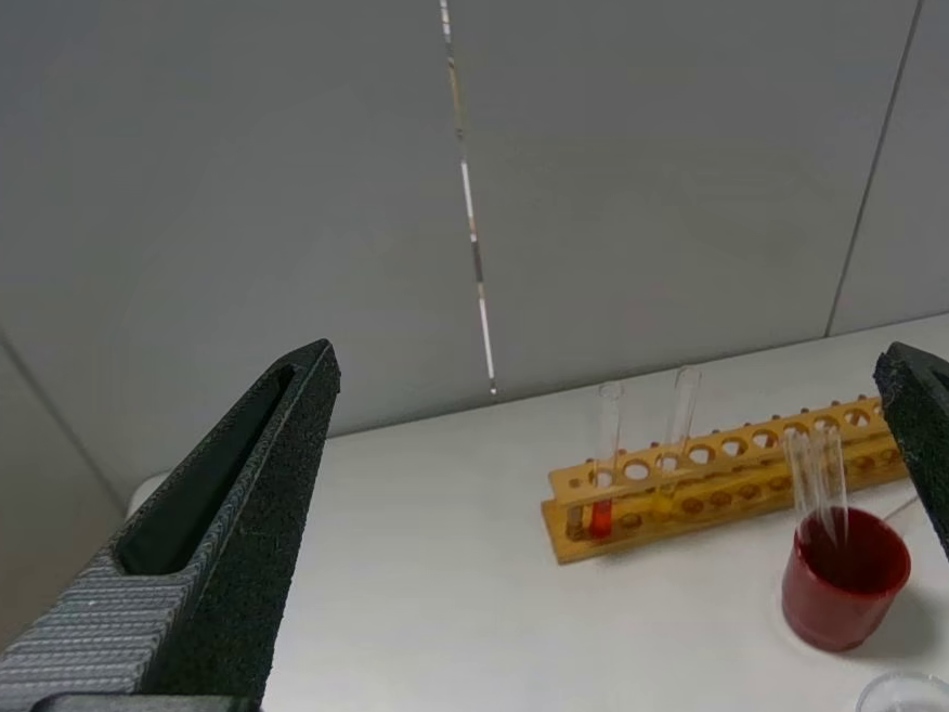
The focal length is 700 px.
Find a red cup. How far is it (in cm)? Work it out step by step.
Location: (848, 608)
Edges: (800, 637), (876, 517)
Span in pixels = sqrt((876 - 800)**2 + (637 - 517)**2) = 142 px
Actual span ~ 10.9 cm
Distance from the camera = focal length * actual span / span in pixels = 700 * 10.9 / 142 = 53.7 cm
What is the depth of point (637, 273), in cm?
71.9
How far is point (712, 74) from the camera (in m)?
0.60
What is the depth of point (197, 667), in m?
0.07
